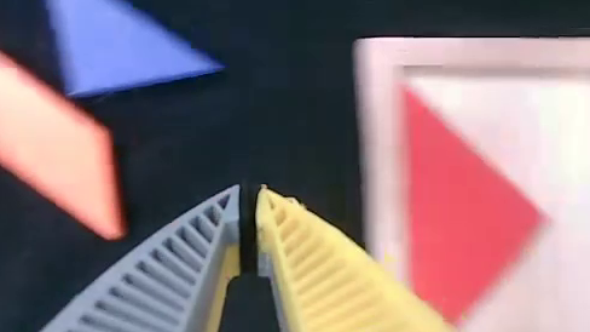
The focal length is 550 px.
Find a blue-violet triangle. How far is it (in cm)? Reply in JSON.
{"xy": [106, 34], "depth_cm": 18.7}
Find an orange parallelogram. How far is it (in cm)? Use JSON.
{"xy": [47, 139], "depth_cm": 18.5}
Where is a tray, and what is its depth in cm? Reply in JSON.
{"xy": [377, 139], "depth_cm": 19.0}
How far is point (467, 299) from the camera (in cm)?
18.9
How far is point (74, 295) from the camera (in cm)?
18.5
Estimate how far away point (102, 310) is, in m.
0.090
